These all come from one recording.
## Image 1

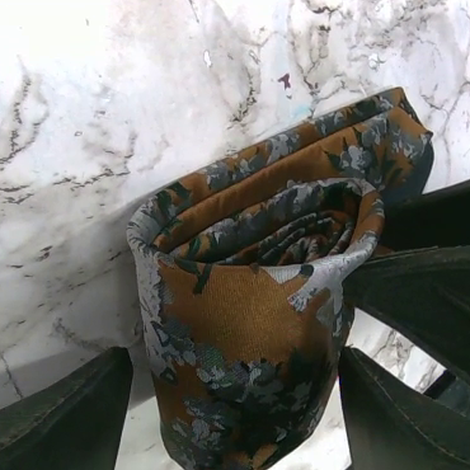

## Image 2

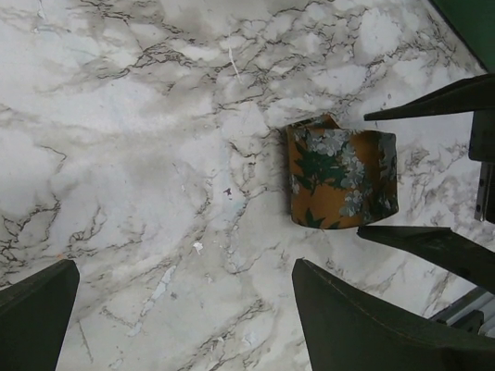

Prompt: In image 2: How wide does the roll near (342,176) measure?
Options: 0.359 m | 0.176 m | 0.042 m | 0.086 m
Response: 0.086 m

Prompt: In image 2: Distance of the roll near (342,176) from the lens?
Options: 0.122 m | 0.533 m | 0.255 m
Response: 0.255 m

